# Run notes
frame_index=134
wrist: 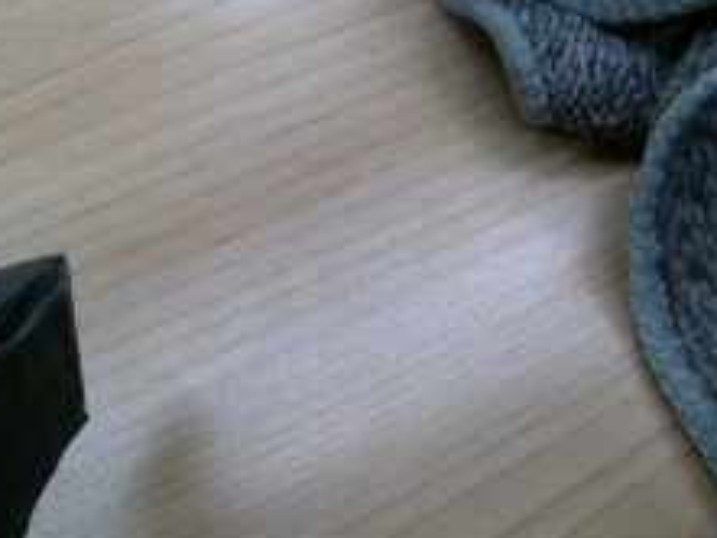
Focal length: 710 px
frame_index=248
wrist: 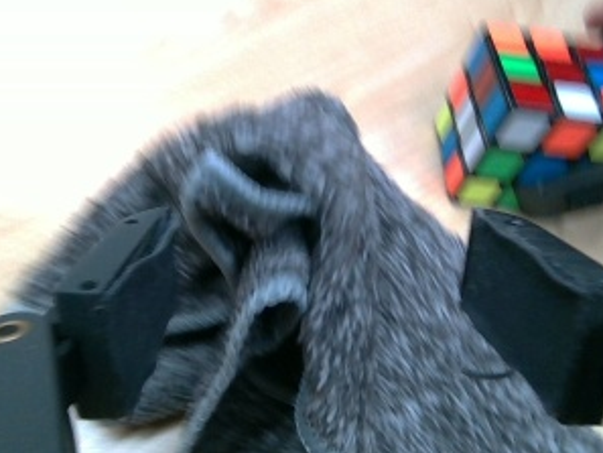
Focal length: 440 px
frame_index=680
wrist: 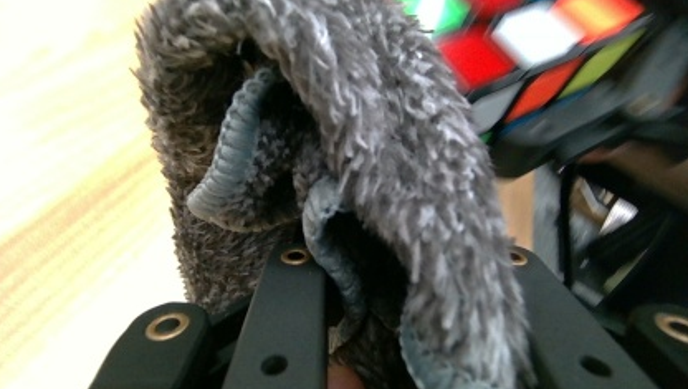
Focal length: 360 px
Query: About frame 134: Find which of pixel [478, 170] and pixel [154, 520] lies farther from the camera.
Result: pixel [478, 170]
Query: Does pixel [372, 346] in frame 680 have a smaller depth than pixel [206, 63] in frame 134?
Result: yes
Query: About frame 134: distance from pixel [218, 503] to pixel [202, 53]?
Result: 9.2 cm
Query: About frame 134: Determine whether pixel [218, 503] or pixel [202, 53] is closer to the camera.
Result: pixel [218, 503]
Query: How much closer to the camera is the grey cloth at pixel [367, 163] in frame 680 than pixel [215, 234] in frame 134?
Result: 7.0 cm
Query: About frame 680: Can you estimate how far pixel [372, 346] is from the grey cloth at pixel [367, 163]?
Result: 4.5 cm
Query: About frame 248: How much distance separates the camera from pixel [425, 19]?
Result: 30.4 cm
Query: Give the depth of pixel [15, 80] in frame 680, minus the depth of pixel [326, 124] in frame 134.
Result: 7.2 cm
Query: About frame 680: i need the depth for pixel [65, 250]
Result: 16.0 cm
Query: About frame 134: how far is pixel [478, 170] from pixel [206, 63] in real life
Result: 6.1 cm
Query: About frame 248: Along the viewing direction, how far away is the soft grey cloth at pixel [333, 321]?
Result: 10.7 cm
